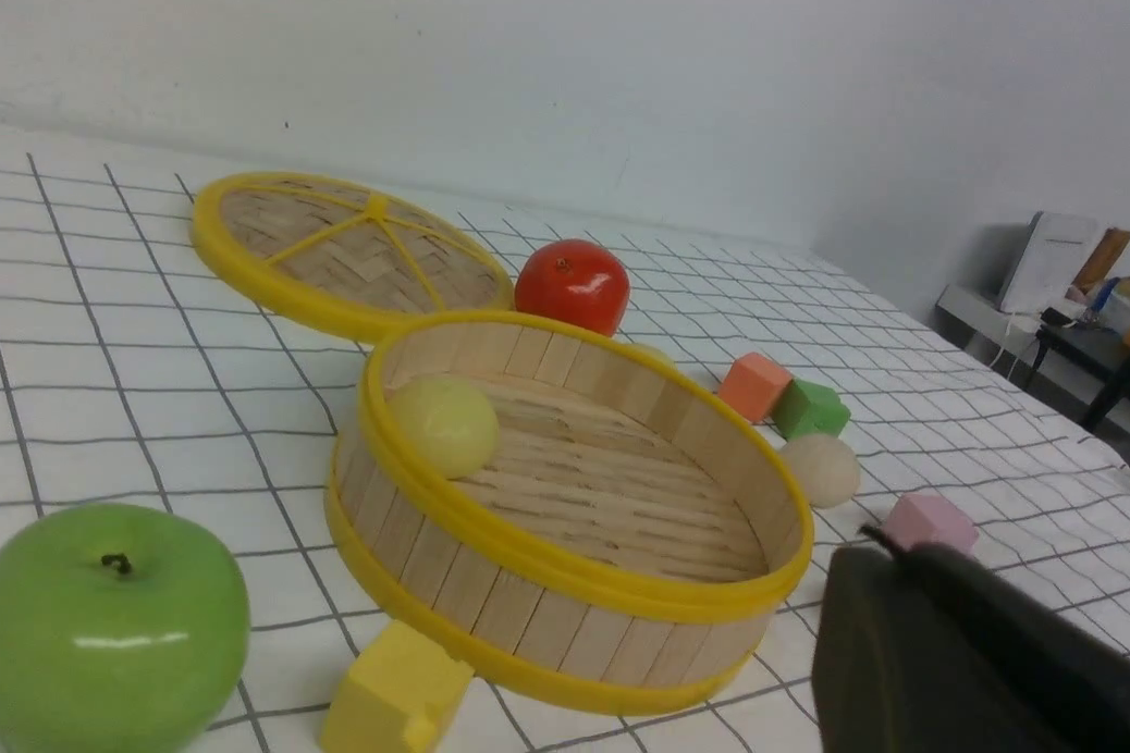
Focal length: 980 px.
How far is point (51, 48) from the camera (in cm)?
64.4
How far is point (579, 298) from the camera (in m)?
0.639
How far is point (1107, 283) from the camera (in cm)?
149.2
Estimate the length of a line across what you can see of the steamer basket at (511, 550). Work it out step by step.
Physical size ≈ 20.0 cm
Edge pixels: (363, 378), (758, 641)
Apparent size = √((758 - 363)² + (641 - 378)²) = 475 px
